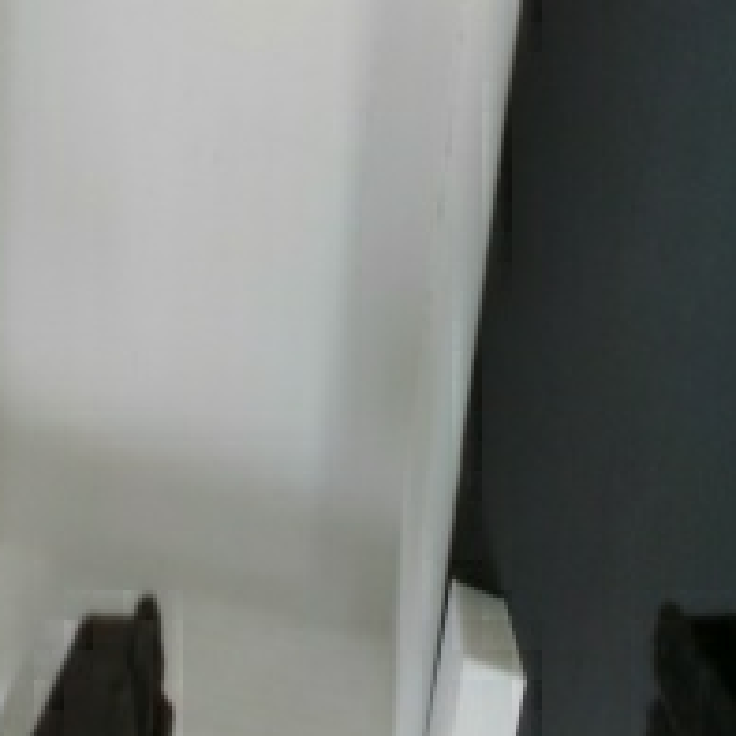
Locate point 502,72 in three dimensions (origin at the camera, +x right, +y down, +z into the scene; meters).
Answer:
(0.044, -0.054, 0.191)

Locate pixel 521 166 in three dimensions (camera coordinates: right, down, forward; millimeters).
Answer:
(51, -38, 196)

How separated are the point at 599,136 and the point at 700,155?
34 millimetres

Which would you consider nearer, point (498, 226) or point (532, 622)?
point (498, 226)

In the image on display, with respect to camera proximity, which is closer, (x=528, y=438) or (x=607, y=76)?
(x=607, y=76)

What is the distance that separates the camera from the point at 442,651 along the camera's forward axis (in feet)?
0.726

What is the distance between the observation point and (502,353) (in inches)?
8.16

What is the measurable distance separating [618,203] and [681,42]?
1.34 inches

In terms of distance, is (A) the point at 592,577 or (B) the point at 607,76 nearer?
(B) the point at 607,76

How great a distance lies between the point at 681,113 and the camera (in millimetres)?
194

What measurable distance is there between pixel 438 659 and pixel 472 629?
2.5 centimetres

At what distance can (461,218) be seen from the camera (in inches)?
7.77

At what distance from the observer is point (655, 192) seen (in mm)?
198

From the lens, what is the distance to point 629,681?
228 mm

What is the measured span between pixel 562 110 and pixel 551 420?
0.200 ft

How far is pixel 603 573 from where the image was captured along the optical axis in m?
0.221

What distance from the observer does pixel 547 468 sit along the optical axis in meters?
0.215

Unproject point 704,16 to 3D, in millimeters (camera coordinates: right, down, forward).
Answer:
(108, -64, 189)

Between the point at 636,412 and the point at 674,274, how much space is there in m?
0.030

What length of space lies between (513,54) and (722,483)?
117mm

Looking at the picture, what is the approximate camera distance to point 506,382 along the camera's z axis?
0.687ft
